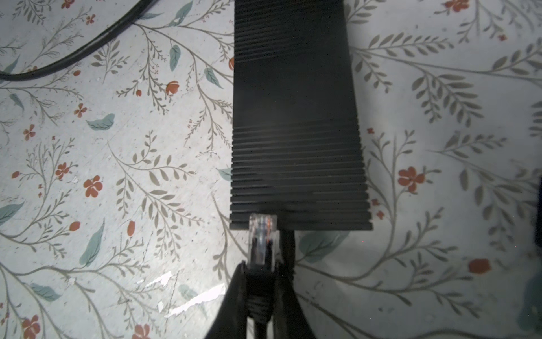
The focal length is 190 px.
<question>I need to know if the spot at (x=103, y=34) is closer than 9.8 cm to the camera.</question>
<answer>no</answer>
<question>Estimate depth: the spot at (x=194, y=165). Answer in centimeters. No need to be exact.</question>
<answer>It's 13 cm away.</answer>
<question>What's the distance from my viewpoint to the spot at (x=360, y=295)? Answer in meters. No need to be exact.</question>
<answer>About 0.10 m from the camera.</answer>
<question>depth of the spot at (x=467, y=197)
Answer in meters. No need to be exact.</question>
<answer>The camera is 0.10 m from the spot at (x=467, y=197).</answer>
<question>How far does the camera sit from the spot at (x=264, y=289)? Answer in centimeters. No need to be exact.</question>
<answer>About 8 cm from the camera.</answer>
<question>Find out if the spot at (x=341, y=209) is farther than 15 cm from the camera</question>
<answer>no</answer>
